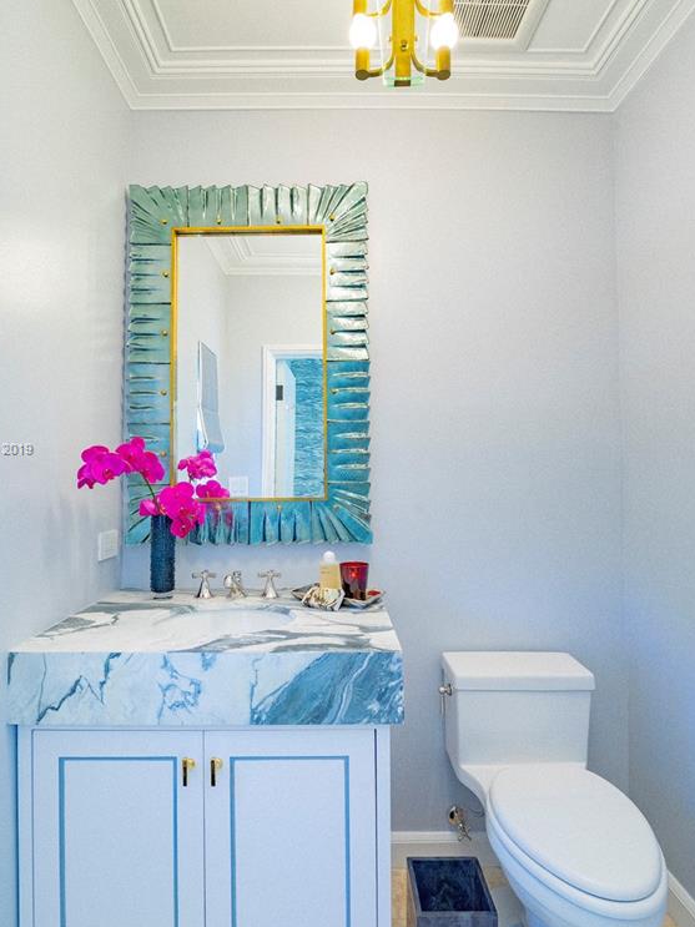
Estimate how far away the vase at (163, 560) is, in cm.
158.7
